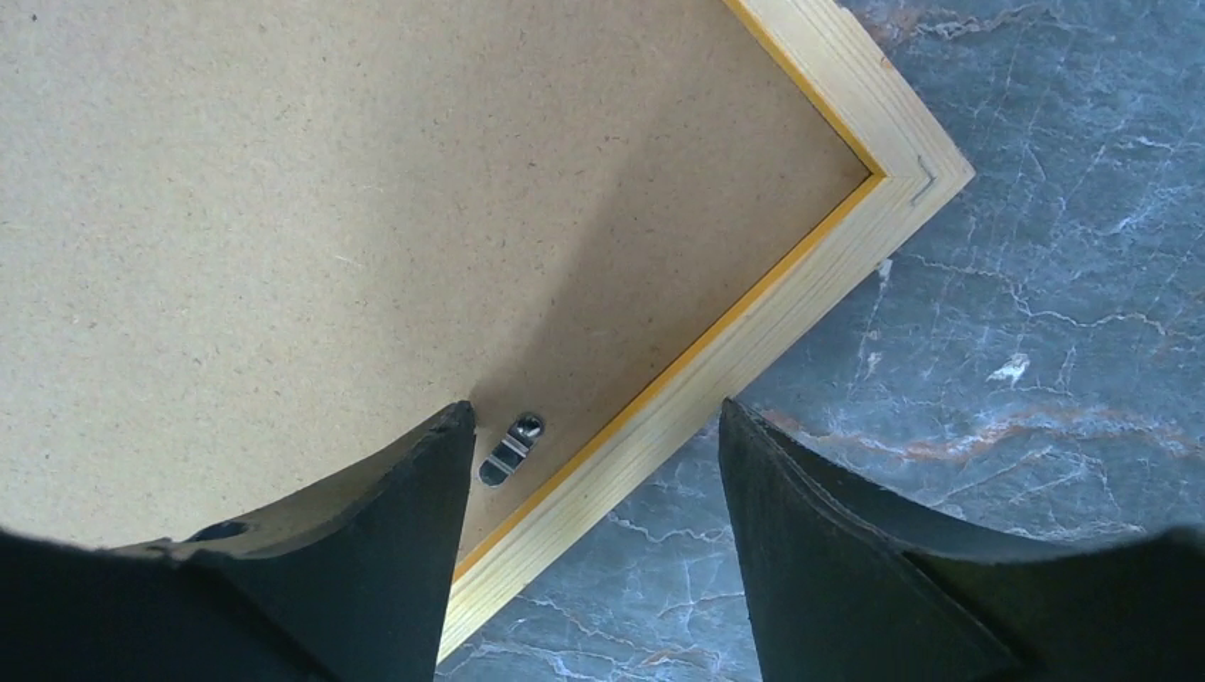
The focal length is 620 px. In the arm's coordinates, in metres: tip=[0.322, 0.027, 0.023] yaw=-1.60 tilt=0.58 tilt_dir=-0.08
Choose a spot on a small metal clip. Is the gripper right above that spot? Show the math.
Small metal clip: at (525, 432)
Where the gripper would land: (593, 390)
Error right in the image ≈ -0.018 m
Error up in the image ≈ -0.012 m
Image right, in the arm's axes = (cos(yaw), sin(yaw)) = (cos(-1.60), sin(-1.60)) = (-0.029, -1.000)
Image up, in the arm's axes = (-sin(yaw), cos(yaw)) = (1.000, -0.029)
Move = error right × image right + error up × image up = -0.018 × (-0.029, -1.000) + (-0.012) × (1.000, -0.029) = (-0.011, 0.018) m
New position = tip + move = (0.322, 0.027) + (-0.011, 0.018) = (0.311, 0.045) m
Length of the move = √((-0.011)² + 0.018²) = 0.021 m
Lined up (within 0.02 m)? 0.021 ≥ 0.02, so no
